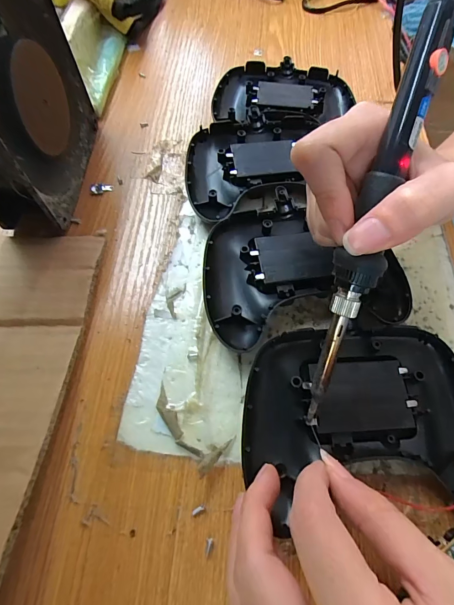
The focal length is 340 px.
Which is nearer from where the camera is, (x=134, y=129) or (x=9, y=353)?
(x=9, y=353)

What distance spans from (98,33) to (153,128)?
12.6 cm

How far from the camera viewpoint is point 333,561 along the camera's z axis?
0.108 metres

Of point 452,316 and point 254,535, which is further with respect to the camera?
point 452,316

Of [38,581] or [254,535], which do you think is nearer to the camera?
[254,535]

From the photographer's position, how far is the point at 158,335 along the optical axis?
0.213 m

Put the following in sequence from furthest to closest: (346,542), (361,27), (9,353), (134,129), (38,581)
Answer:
(361,27) > (134,129) > (9,353) > (38,581) > (346,542)

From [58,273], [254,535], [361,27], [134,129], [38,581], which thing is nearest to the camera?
[254,535]

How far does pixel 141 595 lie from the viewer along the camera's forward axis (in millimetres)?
167

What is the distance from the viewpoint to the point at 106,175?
271mm

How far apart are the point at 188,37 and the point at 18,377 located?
0.378m

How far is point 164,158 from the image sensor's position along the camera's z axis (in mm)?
278

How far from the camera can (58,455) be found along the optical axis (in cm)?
19.1

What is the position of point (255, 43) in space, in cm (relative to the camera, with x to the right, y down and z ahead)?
(3.1, -28.6, 35.2)

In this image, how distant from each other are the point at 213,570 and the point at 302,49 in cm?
44.4

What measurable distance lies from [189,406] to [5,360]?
0.334 feet

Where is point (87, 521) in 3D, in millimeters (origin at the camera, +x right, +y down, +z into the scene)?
(-64, 101, 178)

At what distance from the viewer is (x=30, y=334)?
21.0 centimetres

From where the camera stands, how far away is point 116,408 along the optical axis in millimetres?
198

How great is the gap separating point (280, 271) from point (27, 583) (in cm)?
19.0

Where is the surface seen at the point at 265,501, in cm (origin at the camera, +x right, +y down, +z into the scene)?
(1.7, 8.0, 14.8)

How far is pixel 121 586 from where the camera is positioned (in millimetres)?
168

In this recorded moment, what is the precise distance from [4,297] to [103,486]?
0.124 metres
